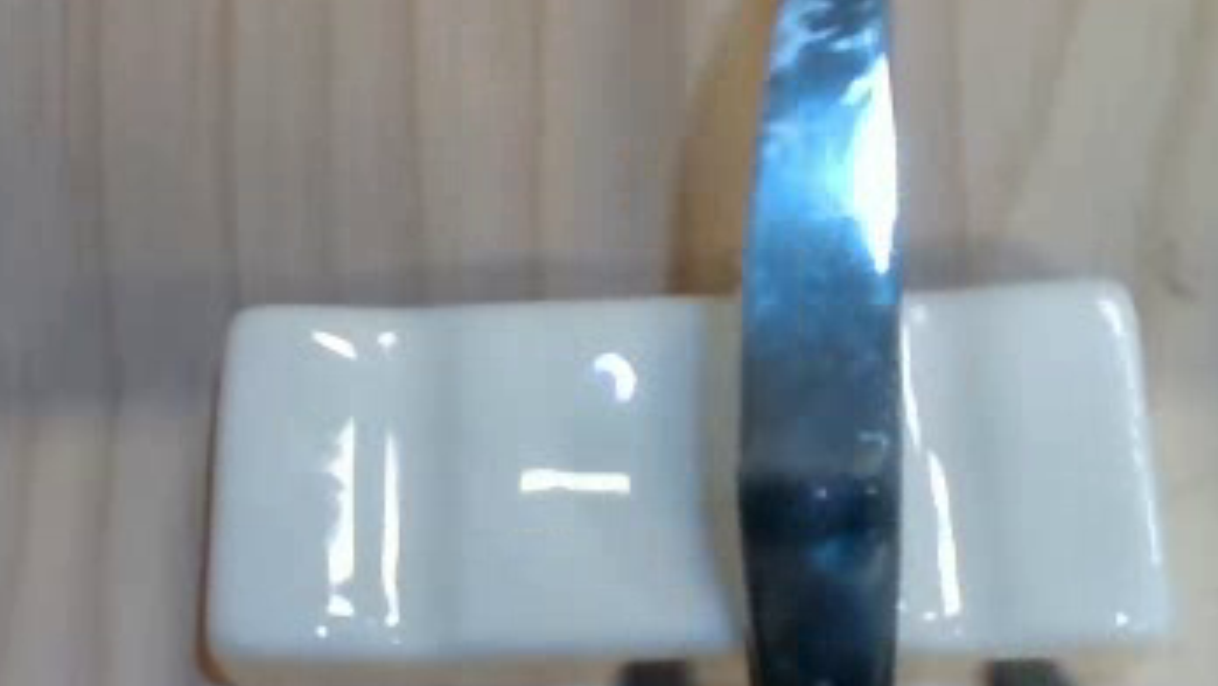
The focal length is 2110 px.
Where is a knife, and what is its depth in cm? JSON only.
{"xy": [824, 285], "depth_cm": 23.5}
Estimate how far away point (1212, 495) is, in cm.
24.9
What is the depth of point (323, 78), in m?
0.267
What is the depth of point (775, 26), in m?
0.257
